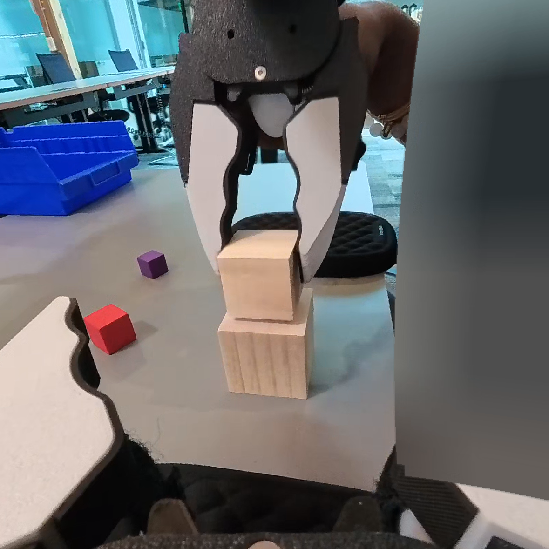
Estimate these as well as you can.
Where along the depth axis is the blue bin seen at [21, 172], counting from the camera? Reply in plain English.
Maybe 54.2 cm.
Please report the distance between the lens and the smaller purple cube seen at [152, 263]. Reply in plain English.
37.3 cm.
What's farther from the viewpoint: the red cube seen at [109, 328] or the black quilted cushion seen at [355, 240]? Reply in plain English.
The black quilted cushion is the more distant one.
What's the camera's distance to the surface at [245, 392]? Reply in plain English.
About 23.5 cm from the camera.
Looking at this photo, what's the depth of the grey table seen at [12, 269]? Reply in plain English.
Depth: 42.4 cm.
I want to know how far the red cube seen at [109, 328] is from the surface at [107, 93]. Reply in plain English.
~356.3 cm
